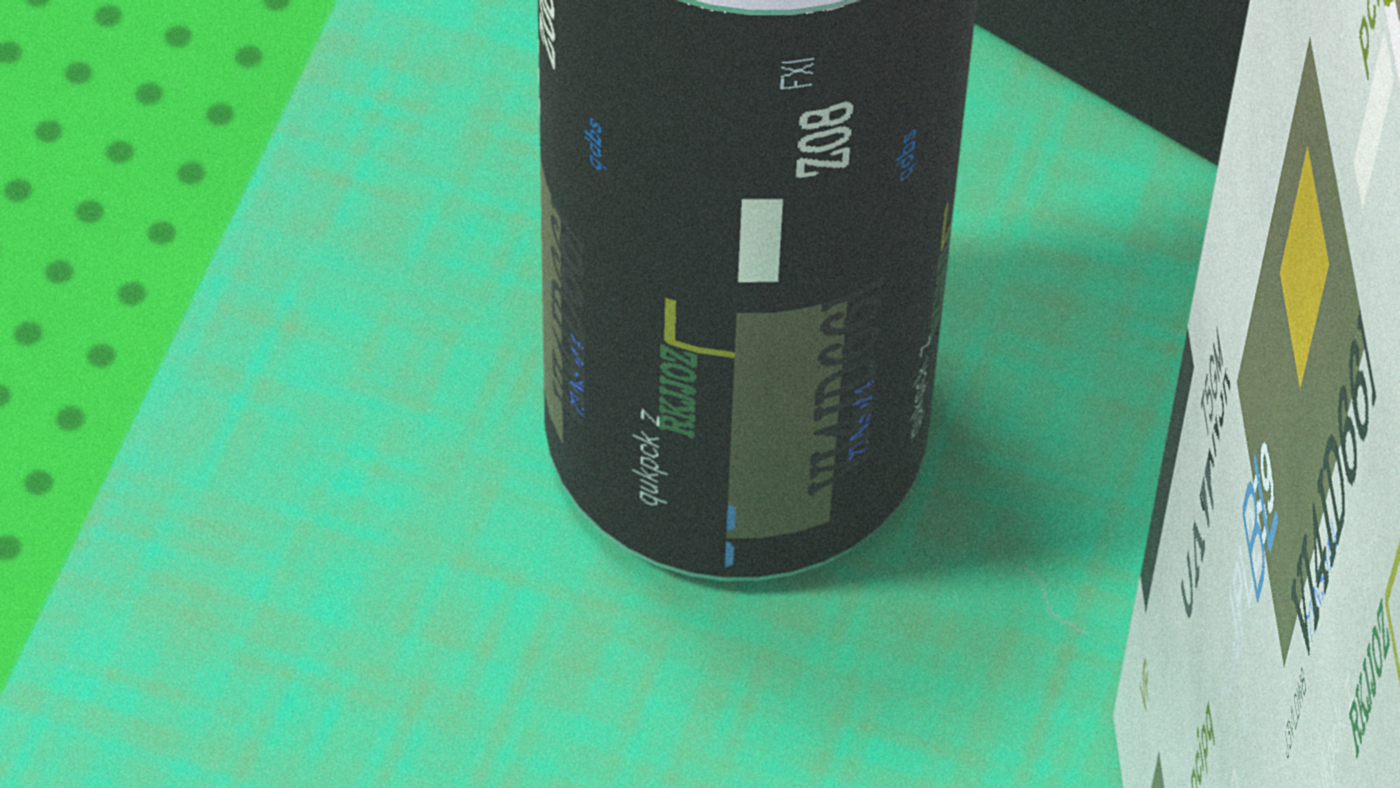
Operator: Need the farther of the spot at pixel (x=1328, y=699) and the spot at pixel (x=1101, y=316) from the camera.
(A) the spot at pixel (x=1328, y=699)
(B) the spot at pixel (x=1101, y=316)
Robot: B
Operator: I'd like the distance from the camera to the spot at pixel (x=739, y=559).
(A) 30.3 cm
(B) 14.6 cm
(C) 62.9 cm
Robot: C
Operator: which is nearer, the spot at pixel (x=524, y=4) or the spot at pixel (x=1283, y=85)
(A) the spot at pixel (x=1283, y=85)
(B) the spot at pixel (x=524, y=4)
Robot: A
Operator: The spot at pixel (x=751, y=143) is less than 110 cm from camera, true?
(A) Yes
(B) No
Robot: A
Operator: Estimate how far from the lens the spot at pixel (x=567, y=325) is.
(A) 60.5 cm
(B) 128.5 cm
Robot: A
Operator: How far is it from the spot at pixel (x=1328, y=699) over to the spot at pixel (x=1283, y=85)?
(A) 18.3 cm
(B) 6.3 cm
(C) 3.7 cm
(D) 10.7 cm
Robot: B
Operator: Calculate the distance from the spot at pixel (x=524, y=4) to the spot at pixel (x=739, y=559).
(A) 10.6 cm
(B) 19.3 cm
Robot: A
